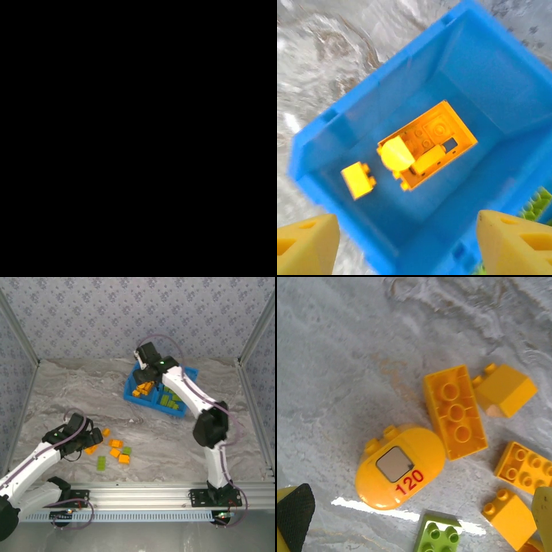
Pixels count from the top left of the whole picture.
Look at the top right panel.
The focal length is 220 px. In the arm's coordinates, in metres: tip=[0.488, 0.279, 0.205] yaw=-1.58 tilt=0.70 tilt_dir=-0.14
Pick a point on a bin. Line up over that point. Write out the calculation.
Bin: pixel (490, 74)
Where the gripper would land: (391, 205)
Gap right in the image ≈ 0.107 m
Gap up in the image ≈ 0.136 m
Image right, in the arm's axes = (cos(yaw), sin(yaw)) = (cos(-1.58), sin(-1.58)) = (-0.009, -1.000)
Image up, in the arm's axes = (-sin(yaw), cos(yaw)) = (1.000, -0.009)
Move = gap right × image right + gap up × image up = 0.107 × (-0.009, -1.000) + 0.136 × (1.000, -0.009) = (0.135, -0.108) m
Goal = tip + move = (0.488, 0.279) + (0.135, -0.108) = (0.623, 0.171) m
Length of the move = √(0.135² + (-0.108)²) = 0.173 m
Lined up before the move (within 0.02 m)? 0.173 ≥ 0.02, so no
